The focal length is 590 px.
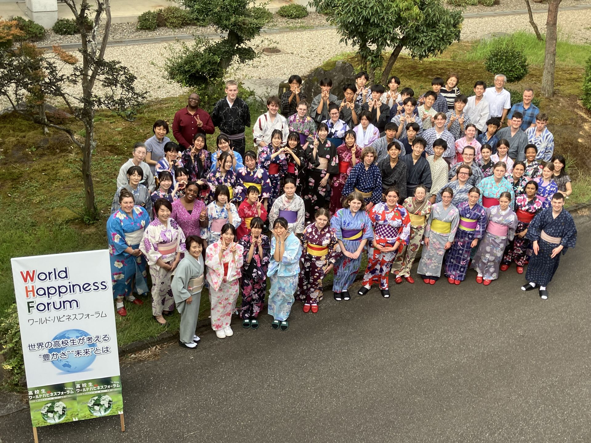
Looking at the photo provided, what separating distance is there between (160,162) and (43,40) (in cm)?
1177

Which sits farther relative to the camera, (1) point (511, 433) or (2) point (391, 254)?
(2) point (391, 254)

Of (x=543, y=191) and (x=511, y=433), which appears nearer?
(x=511, y=433)

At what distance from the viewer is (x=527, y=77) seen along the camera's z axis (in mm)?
14711

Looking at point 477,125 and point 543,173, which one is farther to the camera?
point 477,125

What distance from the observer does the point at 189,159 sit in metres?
8.78

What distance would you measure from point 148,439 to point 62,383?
1029 mm

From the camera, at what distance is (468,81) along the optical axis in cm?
1453

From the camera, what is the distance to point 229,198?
27.4ft

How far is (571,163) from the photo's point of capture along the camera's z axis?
11.9 m

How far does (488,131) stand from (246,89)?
6.60 meters

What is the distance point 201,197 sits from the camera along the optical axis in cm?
840

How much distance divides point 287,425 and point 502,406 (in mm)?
2363

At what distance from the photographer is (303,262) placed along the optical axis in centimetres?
796

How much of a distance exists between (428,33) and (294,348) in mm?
7362

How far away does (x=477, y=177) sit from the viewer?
9.08 m

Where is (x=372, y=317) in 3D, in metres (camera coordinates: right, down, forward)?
(1.03, 1.29, 7.92)

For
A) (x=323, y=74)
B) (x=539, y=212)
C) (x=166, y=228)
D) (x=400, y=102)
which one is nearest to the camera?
(x=166, y=228)

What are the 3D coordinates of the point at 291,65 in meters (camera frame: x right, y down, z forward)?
(-0.11, -4.39, 16.69)

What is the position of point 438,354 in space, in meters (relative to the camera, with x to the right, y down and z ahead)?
(1.74, 1.62, 7.23)

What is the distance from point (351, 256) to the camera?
8.03 m

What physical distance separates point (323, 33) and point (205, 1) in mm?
8966

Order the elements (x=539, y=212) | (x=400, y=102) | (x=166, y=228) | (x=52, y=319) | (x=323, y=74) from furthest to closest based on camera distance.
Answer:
(x=323, y=74) > (x=400, y=102) > (x=539, y=212) > (x=166, y=228) > (x=52, y=319)
